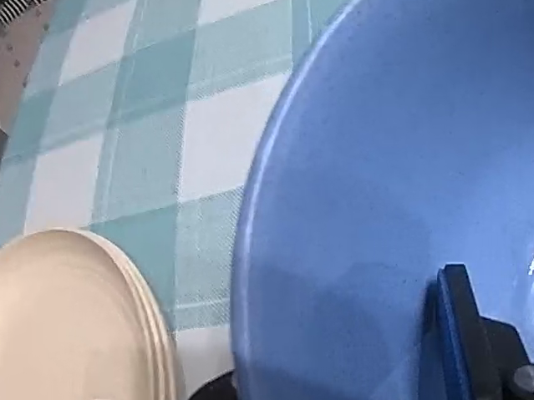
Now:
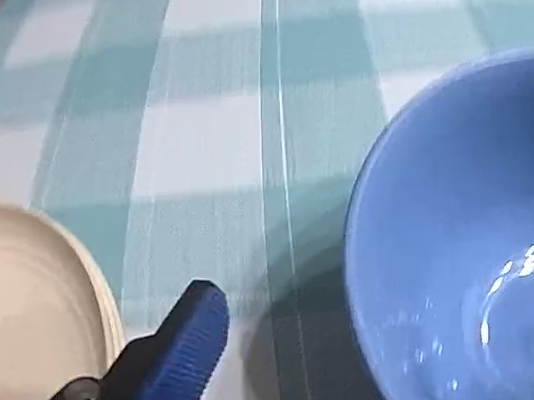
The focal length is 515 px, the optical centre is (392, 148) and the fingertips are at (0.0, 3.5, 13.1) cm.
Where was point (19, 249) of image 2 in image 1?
[79, 266]
